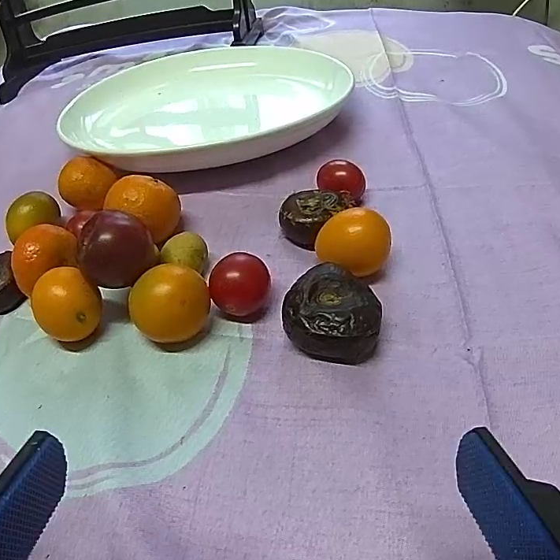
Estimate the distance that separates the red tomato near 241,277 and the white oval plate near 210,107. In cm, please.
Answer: 25.2cm
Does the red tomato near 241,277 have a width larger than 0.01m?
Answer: yes
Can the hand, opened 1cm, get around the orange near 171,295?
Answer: no
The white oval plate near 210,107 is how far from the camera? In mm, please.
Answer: 416mm
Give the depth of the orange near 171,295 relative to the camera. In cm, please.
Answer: 21.3cm
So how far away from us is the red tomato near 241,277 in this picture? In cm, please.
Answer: 22.7cm
